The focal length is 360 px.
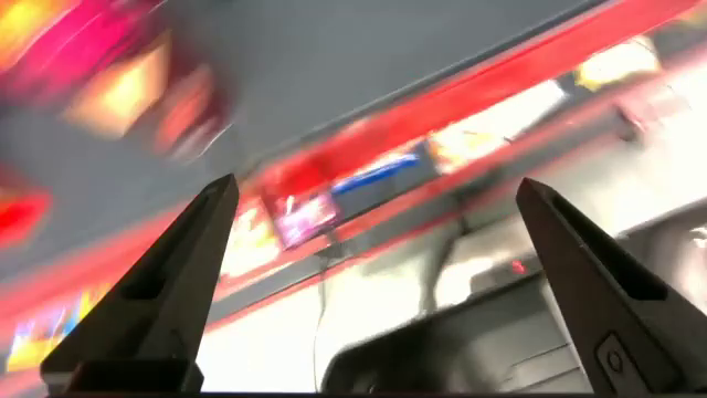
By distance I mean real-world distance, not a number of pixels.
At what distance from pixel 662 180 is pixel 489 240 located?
2.080ft

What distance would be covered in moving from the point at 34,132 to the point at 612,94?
88.4cm

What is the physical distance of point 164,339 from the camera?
0.08m

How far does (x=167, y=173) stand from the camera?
28.4 cm

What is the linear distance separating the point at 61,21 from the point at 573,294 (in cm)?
20.9

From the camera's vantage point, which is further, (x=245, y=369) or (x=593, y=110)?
(x=245, y=369)

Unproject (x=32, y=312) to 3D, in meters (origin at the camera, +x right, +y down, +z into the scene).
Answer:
(-0.271, 0.089, 0.308)

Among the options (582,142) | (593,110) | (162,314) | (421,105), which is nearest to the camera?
(162,314)

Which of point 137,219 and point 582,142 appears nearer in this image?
point 137,219

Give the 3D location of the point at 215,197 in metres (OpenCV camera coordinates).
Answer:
(-0.043, -0.003, 0.114)

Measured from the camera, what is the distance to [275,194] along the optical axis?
289 mm

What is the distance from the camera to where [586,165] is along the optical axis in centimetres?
115.4

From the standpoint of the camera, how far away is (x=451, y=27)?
276 millimetres

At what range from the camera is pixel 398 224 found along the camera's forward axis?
108.4 centimetres

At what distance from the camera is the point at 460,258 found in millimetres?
1048

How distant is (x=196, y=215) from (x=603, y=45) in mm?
327

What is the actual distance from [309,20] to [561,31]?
19.2cm

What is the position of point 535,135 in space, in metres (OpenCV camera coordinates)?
(0.351, -0.136, 0.691)

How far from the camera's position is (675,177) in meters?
1.12

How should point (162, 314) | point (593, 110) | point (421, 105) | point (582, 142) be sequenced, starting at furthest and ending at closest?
point (582, 142)
point (593, 110)
point (421, 105)
point (162, 314)

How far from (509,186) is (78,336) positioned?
1142 mm

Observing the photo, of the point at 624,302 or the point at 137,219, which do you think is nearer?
the point at 624,302

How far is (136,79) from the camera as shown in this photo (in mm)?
189
